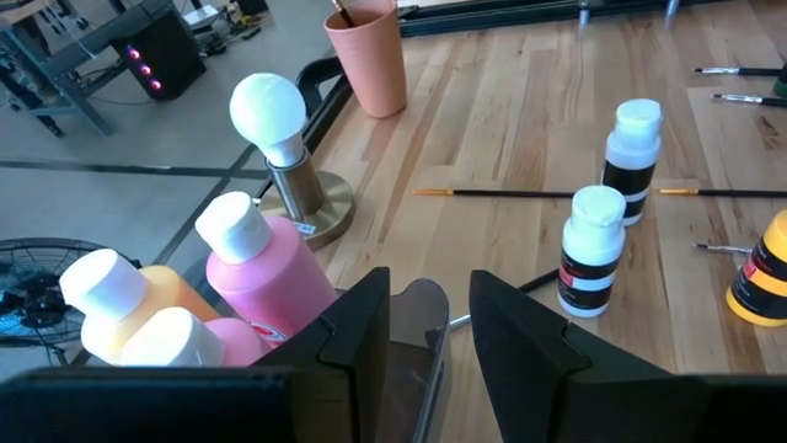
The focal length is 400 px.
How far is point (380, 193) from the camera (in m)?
0.418
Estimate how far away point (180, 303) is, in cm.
19.3
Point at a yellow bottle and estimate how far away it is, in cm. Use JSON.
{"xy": [118, 293], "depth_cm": 17.3}
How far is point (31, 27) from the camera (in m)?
2.621
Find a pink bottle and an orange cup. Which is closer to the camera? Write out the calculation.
Pink bottle: pixel (266, 276), depth ≈ 18.3 cm
Orange cup: pixel (367, 43), depth ≈ 43.5 cm
Depths: 18.3 < 43.5
Closer to the camera: pink bottle
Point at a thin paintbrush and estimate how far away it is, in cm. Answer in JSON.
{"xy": [474, 192], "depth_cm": 38.2}
